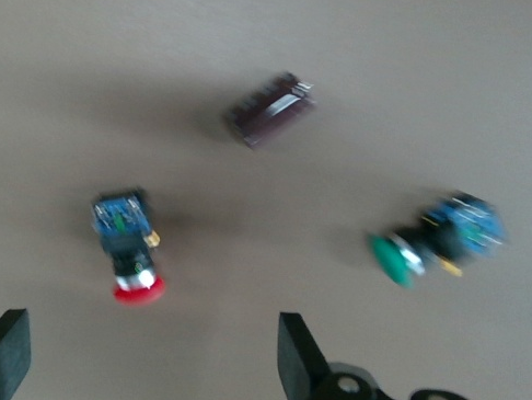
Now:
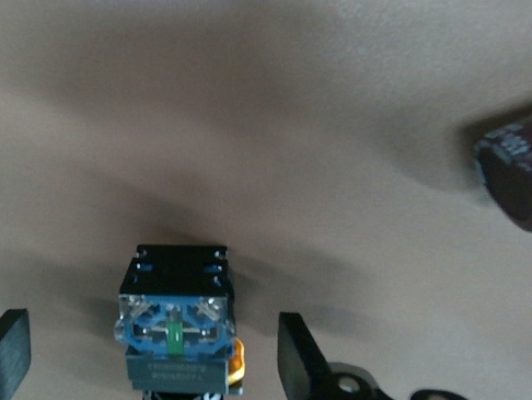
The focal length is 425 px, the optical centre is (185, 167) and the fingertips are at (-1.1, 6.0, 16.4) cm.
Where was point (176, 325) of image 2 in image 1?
[120, 219]
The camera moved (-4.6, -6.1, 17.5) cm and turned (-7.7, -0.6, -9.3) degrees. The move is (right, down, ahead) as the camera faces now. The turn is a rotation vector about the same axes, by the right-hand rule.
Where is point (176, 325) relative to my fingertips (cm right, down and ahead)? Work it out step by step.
Same point in image 1: (120, 219)
Lens distortion: small
Without the rotation = (120, 219) rotated by (7.7, 0.6, 9.3) degrees = (122, 151)
Shift in y = 151 − 325 = -174 px
Pixels from centre = 151 − 167 = -16 px
Depth = (focal length × move down − pixels from centre × move ahead) / shift = (425 × (-6.1) − (-16) × 17.5) / (-174) = (-2592.5 − (-280)) / (-174) = -2312.5 / (-174) = 13.3 cm
Right of the camera = (x − centre x) × depth / focal length = (176 − 185) × 13.3 / 425 = -0.3 cm
Down from the camera = (y − centre y) × depth / focal length = (325 − 167) × 13.3 / 425 = 4.9 cm
From the fingertips = (right, down, depth) − fingertips = (-0.3, 4.9, 13.3) − (-1.1, 6.0, 16.4) = (0.8, -1.1, -3.1) cm
Between the fingers? maybe
